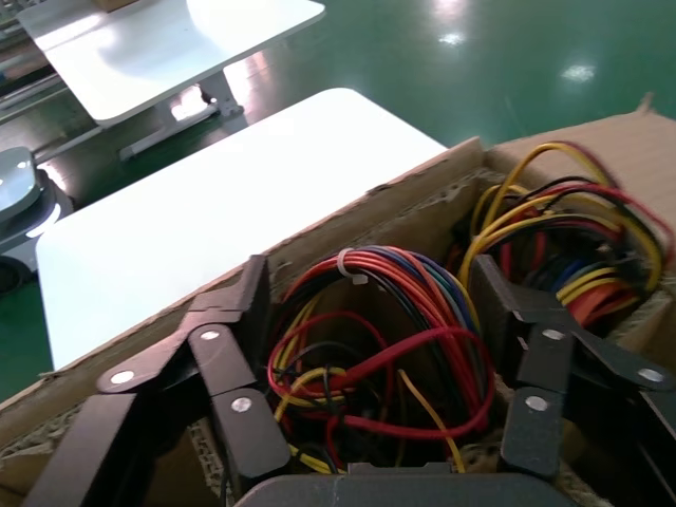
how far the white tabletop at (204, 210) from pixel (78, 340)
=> 244 mm
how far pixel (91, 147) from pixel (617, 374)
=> 2467 mm
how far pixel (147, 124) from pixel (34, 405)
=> 2309 mm
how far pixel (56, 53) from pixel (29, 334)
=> 867 mm
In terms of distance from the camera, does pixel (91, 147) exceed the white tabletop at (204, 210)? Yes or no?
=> yes
